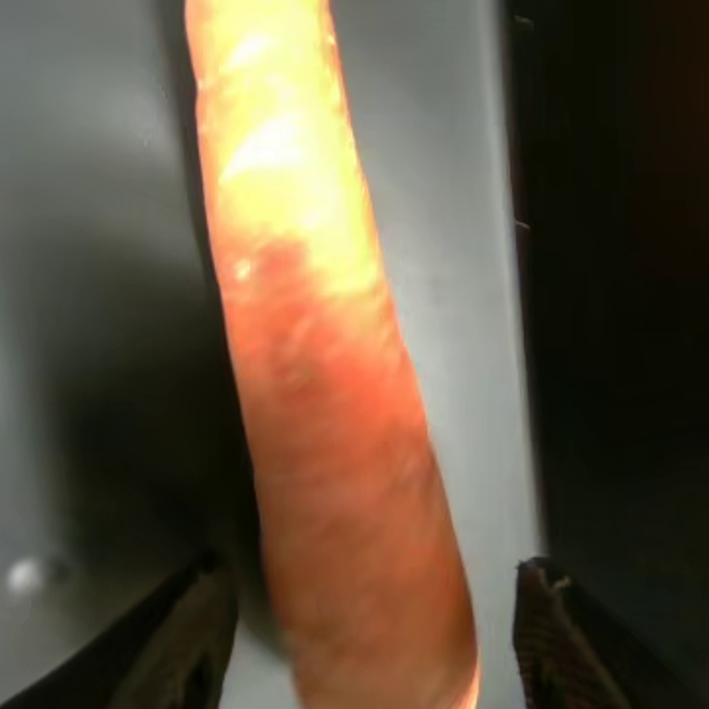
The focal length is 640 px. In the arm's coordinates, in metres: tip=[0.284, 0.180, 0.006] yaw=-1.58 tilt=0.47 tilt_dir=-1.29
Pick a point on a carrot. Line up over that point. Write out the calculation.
Carrot: pixel (361, 550)
Where the gripper would land: (372, 582)
Offset right in the picture ~ -0.006 m
Offset up in the picture ~ 0.012 m
Picture right, in the arm's axes = (cos(yaw), sin(yaw)) = (cos(-1.58), sin(-1.58)) = (-0.009, -1.000)
Picture up, in the arm's axes = (-sin(yaw), cos(yaw)) = (1.000, -0.009)
Move = offset right * picture right + offset up * picture up = -0.006 * (-0.009, -1.000) + 0.012 * (1.000, -0.009) = (0.012, 0.006) m
Target = tip + move = (0.284, 0.180) + (0.012, 0.006) = (0.296, 0.186) m
Length of the move = sqrt(0.012**2 + 0.006**2) = 0.013 m
Already lined up (within 0.02 m)? 0.013 < 0.02, so yes
